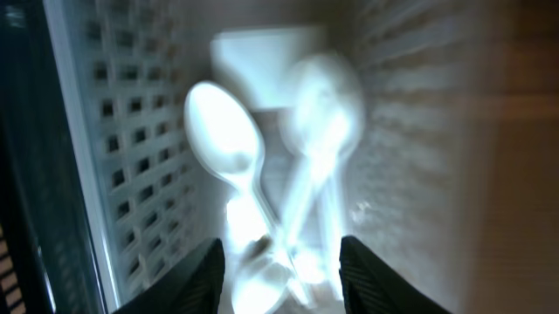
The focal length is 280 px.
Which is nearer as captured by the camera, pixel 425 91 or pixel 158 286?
pixel 158 286

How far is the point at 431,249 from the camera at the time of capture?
197 mm

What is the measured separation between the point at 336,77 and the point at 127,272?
0.15 meters

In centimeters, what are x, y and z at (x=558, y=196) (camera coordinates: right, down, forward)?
(18.3, 2.7, 18.3)

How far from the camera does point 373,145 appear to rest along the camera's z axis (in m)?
0.18

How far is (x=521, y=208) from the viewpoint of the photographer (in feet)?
0.61

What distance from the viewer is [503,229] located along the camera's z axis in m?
0.19

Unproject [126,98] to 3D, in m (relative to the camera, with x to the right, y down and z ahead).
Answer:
(-0.066, -0.025, 0.124)

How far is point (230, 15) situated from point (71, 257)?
0.21 meters

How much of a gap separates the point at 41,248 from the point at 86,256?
0.104 ft

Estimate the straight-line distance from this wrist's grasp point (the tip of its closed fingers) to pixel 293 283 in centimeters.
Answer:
12.7

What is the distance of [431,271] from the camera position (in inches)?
7.92

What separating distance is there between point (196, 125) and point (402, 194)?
14.1 cm

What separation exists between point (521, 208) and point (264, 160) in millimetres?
174

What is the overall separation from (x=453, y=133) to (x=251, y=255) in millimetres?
153

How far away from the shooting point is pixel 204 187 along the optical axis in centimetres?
18.6

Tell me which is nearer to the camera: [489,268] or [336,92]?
[336,92]

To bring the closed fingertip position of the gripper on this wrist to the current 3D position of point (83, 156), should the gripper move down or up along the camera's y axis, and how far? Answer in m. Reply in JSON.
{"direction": "up", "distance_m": 0.034}

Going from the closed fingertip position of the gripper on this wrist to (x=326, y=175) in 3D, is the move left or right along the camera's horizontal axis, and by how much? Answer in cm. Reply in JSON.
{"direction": "right", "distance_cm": 3.3}

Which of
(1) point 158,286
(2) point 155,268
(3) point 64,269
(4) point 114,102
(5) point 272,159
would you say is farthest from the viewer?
(3) point 64,269

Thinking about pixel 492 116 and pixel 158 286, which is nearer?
pixel 158 286

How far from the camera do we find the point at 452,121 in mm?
176

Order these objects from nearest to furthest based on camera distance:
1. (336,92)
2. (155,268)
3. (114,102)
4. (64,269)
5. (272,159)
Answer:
(114,102), (155,268), (336,92), (272,159), (64,269)

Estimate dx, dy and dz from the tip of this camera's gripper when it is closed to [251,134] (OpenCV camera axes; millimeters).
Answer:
(-15, -47, 73)

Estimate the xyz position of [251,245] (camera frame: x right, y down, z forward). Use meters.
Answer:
(-0.017, 0.061, 0.191)

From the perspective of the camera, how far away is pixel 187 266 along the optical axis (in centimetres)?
7.0

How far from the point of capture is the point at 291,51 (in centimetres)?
17.0
